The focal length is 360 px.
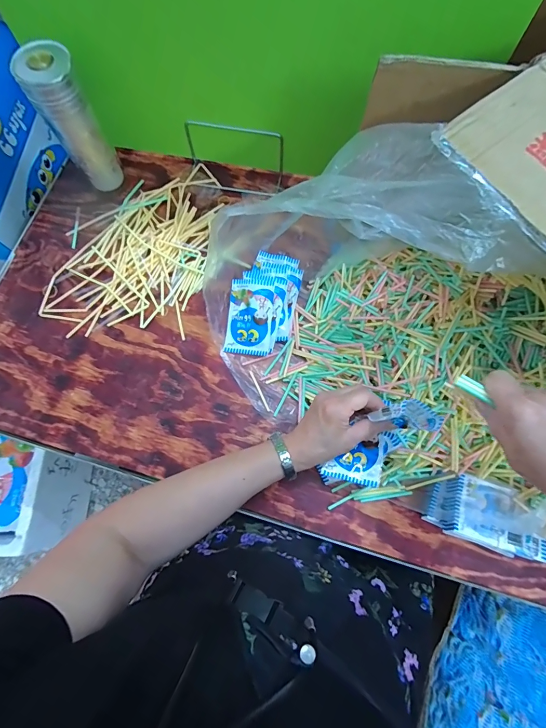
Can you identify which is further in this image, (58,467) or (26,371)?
(58,467)

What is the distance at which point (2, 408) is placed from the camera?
505 mm

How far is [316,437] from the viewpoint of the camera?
1.272 ft

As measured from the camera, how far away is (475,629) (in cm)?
54.6

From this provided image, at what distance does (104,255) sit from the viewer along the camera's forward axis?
55.3cm

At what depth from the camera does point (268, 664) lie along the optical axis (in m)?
0.227

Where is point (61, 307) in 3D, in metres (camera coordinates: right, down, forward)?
(-0.314, -0.084, 0.543)

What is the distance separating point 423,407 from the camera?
1.197ft

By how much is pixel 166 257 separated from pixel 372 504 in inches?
18.00

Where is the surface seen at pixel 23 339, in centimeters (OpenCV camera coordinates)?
(-36.2, -3.5, 53.0)

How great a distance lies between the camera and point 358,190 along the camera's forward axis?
32.0 cm

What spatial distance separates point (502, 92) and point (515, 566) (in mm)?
505

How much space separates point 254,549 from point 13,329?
0.463m

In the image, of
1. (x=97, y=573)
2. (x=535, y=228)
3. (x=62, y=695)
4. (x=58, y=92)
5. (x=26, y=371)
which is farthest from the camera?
(x=26, y=371)

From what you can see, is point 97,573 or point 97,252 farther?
point 97,252

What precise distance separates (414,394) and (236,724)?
358mm

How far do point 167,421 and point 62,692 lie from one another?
320 mm

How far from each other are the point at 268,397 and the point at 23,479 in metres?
0.731

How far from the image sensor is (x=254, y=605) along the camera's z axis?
0.326 m

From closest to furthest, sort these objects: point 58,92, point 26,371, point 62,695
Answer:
point 62,695, point 58,92, point 26,371

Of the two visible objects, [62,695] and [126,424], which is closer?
[62,695]

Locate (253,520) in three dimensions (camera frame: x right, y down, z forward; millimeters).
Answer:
(-24, 200, 461)

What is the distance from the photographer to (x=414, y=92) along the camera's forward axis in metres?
0.335
